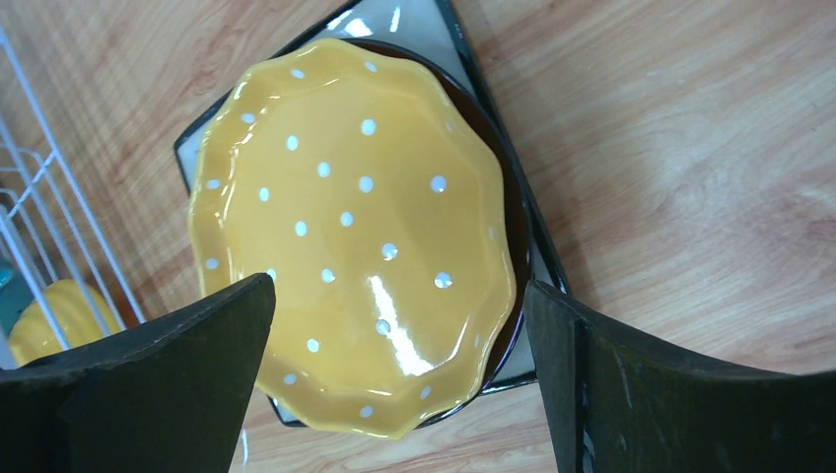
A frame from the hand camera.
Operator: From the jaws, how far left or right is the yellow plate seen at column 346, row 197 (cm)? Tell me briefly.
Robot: Just about 2.8 cm left.
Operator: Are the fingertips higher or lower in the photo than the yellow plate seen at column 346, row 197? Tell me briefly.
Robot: The fingertips are lower in the photo.
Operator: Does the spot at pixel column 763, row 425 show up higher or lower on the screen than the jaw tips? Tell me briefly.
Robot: The spot at pixel column 763, row 425 is lower in the picture.
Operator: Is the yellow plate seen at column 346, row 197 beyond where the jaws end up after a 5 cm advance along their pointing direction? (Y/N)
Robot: Y.
